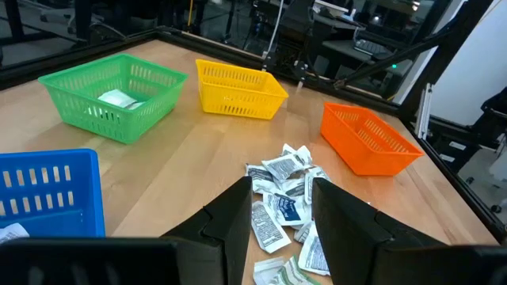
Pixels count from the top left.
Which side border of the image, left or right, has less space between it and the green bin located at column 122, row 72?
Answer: left
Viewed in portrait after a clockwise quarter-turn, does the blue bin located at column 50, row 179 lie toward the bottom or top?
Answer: top
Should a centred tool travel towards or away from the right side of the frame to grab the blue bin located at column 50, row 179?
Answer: away from
